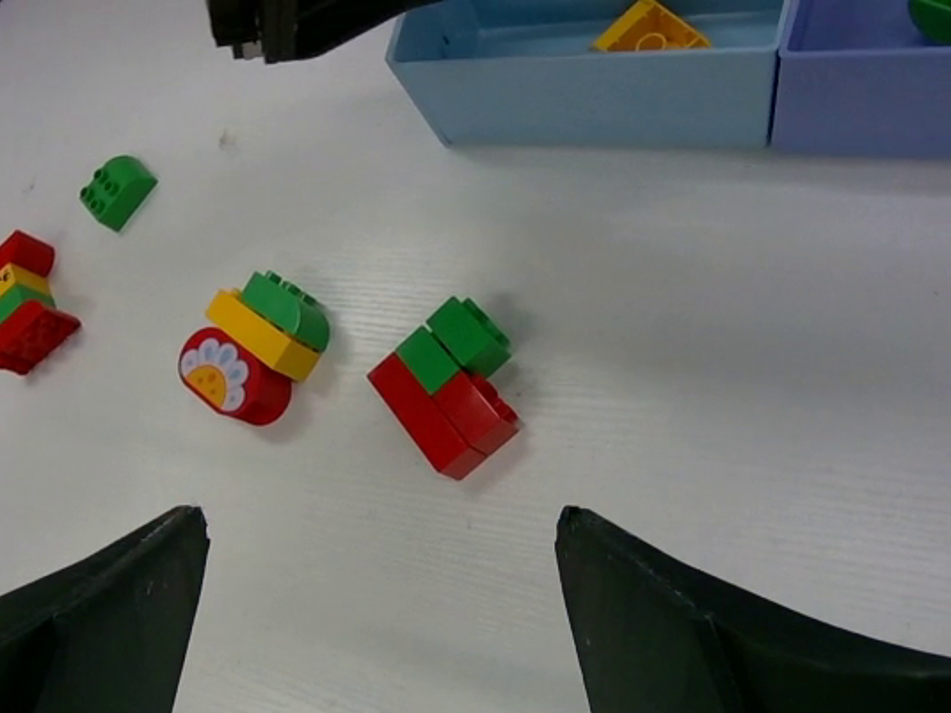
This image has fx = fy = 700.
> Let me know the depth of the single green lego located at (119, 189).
About 47.5 centimeters.
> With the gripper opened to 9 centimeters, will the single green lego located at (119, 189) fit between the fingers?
yes
